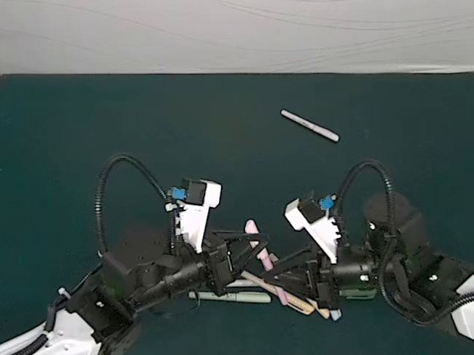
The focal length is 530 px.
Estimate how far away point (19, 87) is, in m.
1.237
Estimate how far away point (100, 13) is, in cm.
113.2
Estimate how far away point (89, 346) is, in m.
0.573
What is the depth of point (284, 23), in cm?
118.7
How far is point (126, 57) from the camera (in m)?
1.241
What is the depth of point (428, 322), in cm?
60.8
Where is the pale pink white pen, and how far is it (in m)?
(312, 124), 1.150 m
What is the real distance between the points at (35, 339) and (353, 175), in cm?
40.2
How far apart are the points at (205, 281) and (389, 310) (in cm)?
23.1
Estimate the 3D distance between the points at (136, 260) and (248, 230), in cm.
19.3
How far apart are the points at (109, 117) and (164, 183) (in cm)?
52.0
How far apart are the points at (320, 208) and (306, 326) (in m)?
0.281
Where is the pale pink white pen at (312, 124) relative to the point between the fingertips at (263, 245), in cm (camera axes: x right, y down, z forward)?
13.5, -17.1, 40.3
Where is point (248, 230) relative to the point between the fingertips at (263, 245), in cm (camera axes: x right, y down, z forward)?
-2.1, -2.4, -1.0
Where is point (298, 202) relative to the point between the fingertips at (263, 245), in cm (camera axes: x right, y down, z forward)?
4.6, -6.5, -2.9
